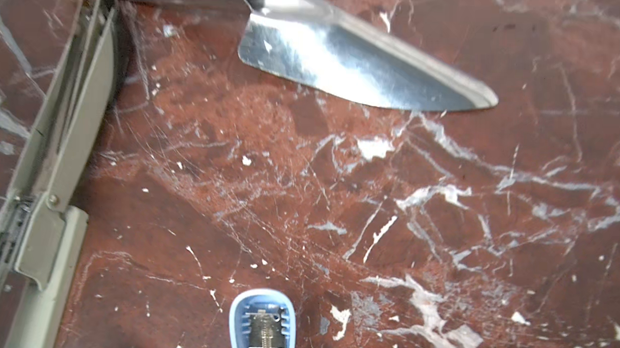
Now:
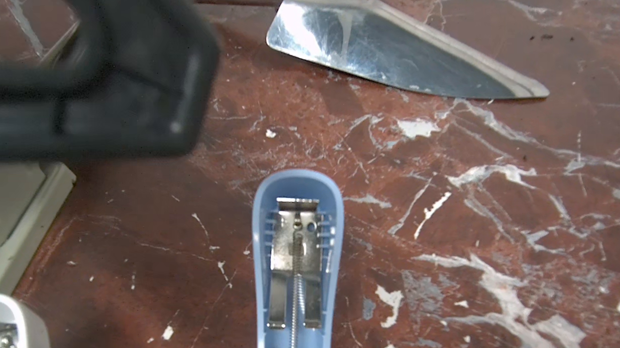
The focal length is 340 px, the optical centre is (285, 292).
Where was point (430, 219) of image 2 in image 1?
[377, 243]
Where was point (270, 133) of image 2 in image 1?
[246, 160]
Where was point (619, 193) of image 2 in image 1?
[537, 210]
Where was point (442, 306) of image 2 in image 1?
[379, 321]
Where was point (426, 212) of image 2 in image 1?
[375, 237]
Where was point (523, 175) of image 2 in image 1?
[460, 195]
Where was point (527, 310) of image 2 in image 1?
[443, 322]
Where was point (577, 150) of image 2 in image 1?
[511, 166]
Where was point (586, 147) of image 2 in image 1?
[519, 162]
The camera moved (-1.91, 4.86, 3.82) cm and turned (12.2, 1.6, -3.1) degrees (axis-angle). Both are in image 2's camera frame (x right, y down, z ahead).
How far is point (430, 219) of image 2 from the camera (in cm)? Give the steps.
Same point in image 1: (377, 243)
Lens distortion: small
Corrected for the turn = (377, 243) rotated by (-12.2, -1.6, 3.1) degrees = (367, 321)
Shift in y = 321 - 219 = 102 px
Pixels from centre = 321 - 292 = 29 px
Depth = (focal length * move down - pixels from centre * move ahead) / shift = (340 * 4.86 - 29 * 3.82) / 102 = (1652.4 - 110.78) / 102 = 1541.62 / 102 = 15.1 cm
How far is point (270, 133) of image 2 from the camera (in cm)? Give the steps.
Same point in image 1: (246, 160)
Lens distortion: small, but non-square pixels can throw off triangulation
Estimated depth ≈ 18.4 cm
